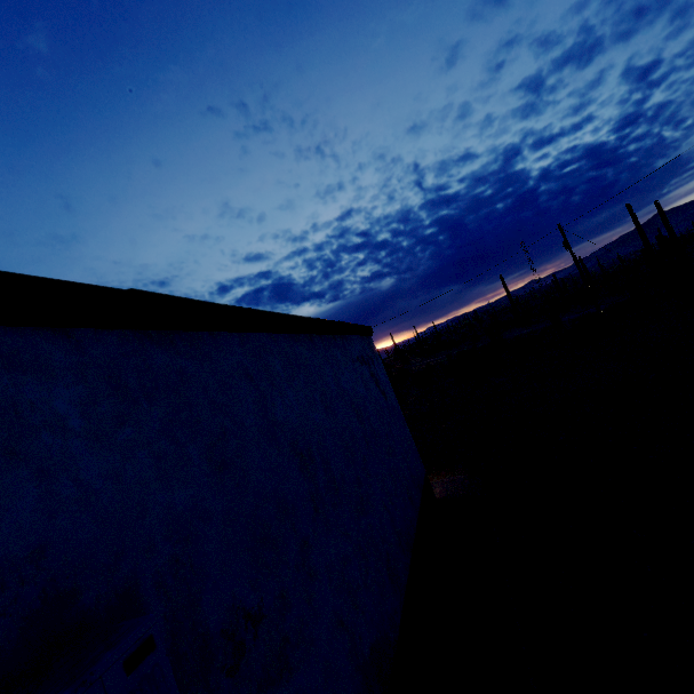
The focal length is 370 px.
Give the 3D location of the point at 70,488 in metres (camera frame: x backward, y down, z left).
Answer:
(-1.81, 0.70, 1.35)

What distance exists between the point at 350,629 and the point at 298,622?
3.10ft

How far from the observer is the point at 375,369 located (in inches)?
359

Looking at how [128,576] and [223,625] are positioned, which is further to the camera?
[223,625]

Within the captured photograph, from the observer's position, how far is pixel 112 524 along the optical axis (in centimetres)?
193

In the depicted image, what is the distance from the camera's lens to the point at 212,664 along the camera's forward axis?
214cm

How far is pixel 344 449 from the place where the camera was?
5244 mm

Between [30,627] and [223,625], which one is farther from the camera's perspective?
[223,625]

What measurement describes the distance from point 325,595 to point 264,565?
96cm

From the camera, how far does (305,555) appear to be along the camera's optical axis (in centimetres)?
339

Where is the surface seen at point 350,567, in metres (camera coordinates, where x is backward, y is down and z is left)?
(-4.07, 2.45, -0.04)

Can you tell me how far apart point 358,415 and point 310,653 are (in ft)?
12.3

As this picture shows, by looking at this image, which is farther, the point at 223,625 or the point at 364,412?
the point at 364,412

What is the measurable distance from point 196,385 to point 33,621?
1626 mm

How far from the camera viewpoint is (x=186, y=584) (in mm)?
2186

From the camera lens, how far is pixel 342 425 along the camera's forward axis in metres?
5.53

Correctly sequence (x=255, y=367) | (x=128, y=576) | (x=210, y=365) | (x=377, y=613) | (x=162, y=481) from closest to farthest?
(x=128, y=576), (x=162, y=481), (x=210, y=365), (x=255, y=367), (x=377, y=613)

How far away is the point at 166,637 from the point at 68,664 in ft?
2.27

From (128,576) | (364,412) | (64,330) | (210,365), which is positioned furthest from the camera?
(364,412)

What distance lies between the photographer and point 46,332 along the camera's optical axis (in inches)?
78.8

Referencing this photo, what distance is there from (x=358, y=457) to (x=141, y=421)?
3817 mm

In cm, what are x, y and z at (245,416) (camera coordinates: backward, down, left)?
(-336, 64, 93)

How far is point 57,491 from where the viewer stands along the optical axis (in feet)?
5.78
